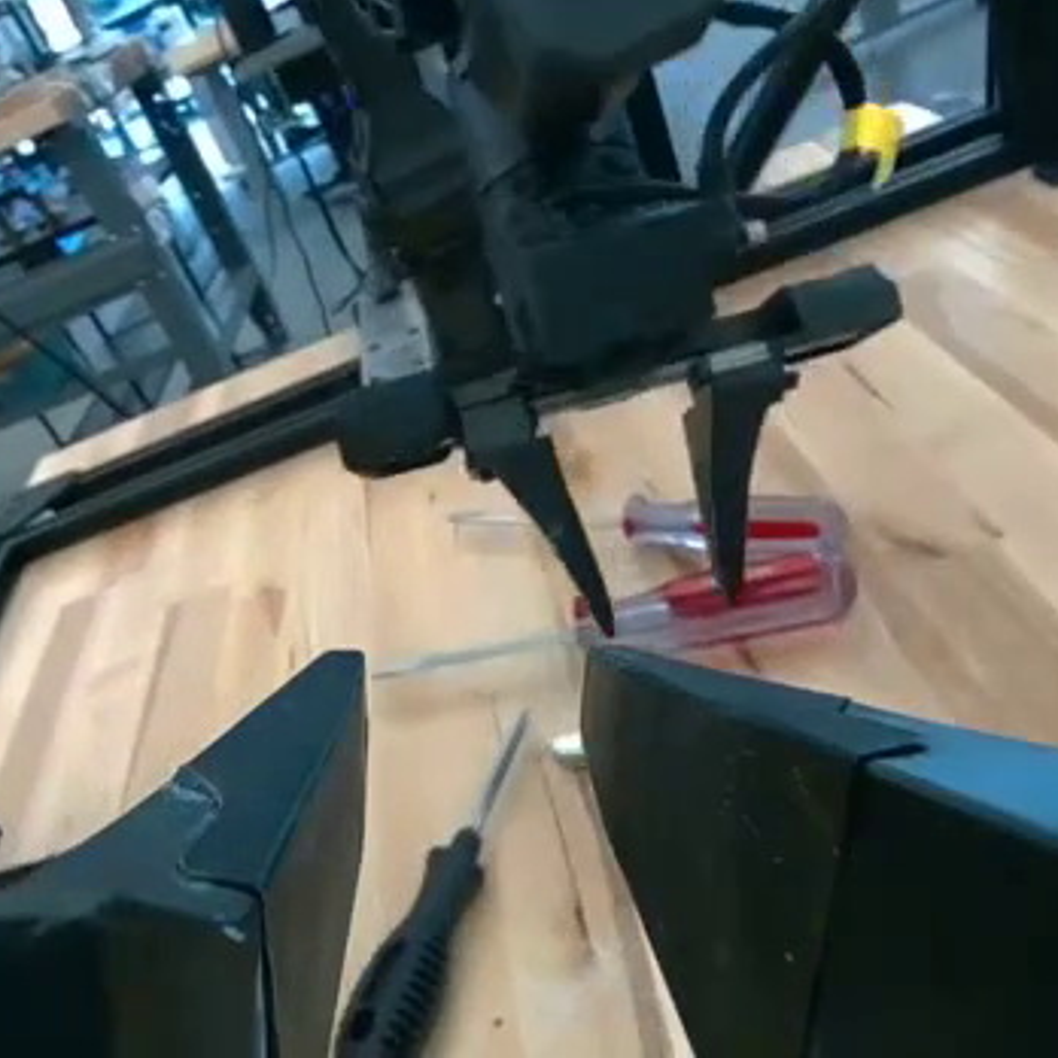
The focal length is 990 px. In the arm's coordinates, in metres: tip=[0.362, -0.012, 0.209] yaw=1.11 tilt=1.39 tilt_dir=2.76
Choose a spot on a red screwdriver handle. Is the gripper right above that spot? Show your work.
Red screwdriver handle: pixel (791, 570)
Spot straight below the gripper: below the image
Error right in the image: about 0.073 m
Error up in the image: about 0.234 m
Image right, in the arm's axes = (cos(yaw), sin(yaw)) = (cos(1.11), sin(1.11)) = (0.445, 0.896)
Image up, in the arm's axes = (-sin(yaw), cos(yaw)) = (-0.896, 0.445)
Move = error right * image right + error up * image up = 0.073 * (0.445, 0.896) + 0.234 * (-0.896, 0.445) = (-0.177, 0.170) m
Target = tip + move = (0.362, -0.012) + (-0.177, 0.170) = (0.185, 0.158) m
Distance to move = sqrt((-0.177)^2 + 0.170^2) = 0.245 m
Lined up (within 0.02 m)? 0.245 >= 0.02, so no
